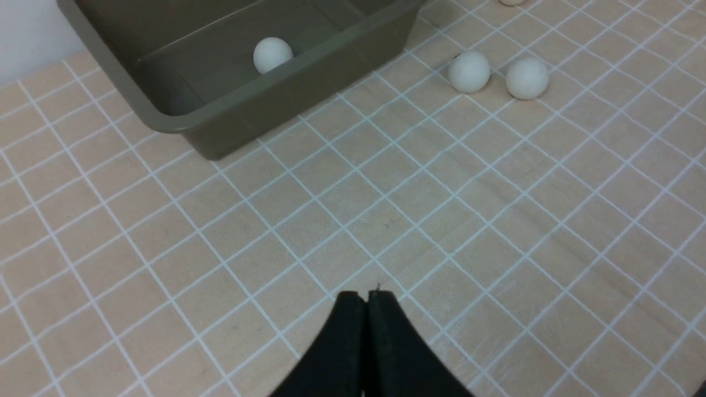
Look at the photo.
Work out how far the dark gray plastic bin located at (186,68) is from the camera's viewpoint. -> Approximately 52.2cm
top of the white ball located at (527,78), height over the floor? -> Approximately 3.5cm
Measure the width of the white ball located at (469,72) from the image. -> Approximately 3.9cm
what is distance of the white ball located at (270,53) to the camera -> Approximately 48.6cm
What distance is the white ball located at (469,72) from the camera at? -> Approximately 47.7cm
